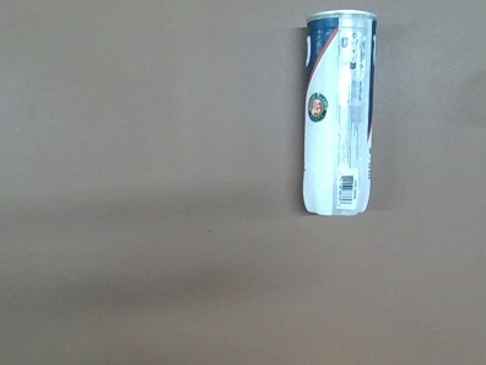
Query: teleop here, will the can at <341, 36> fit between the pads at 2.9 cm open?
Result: No.
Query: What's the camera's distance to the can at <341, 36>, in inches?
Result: About 18.8 in.
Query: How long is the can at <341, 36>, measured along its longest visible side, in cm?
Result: That's around 20.8 cm.
